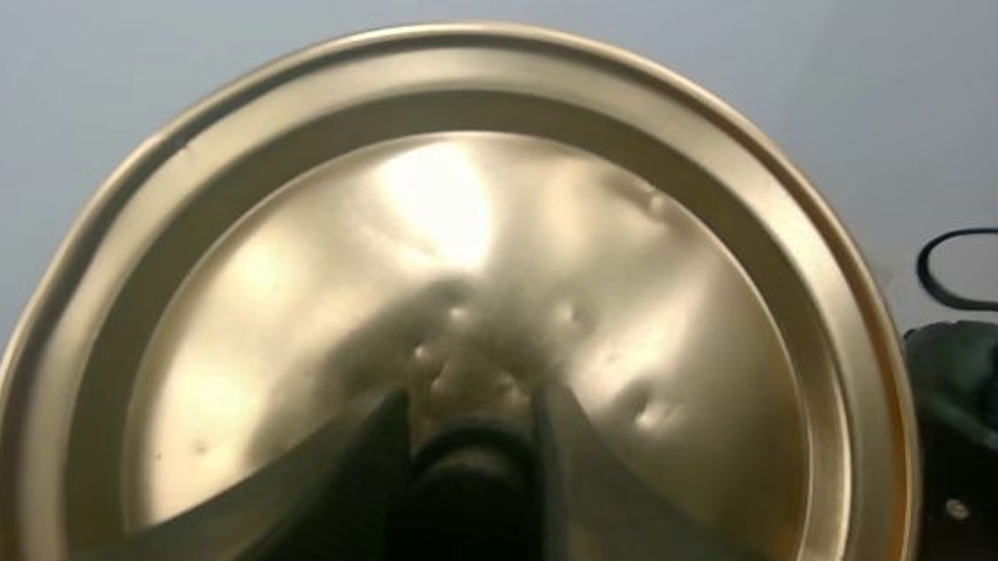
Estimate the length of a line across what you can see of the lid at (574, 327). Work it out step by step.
Physical span ≈ 16.9 cm
Opposite edges: (44, 282), (901, 356)
Span in the image = sqrt((901 - 44)^2 + (356 - 282)^2) = 860 px
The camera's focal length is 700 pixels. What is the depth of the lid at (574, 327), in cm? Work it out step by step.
Distance = focal length * physical span / span in the image = 700 * 16.9 / 860 = 13.8 cm
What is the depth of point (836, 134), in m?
0.545
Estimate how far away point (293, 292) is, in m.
0.141
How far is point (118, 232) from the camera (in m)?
0.137
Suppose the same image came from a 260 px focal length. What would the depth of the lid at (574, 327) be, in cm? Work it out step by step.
Distance = focal length * physical span / span in the image = 260 * 16.9 / 860 = 5.1 cm
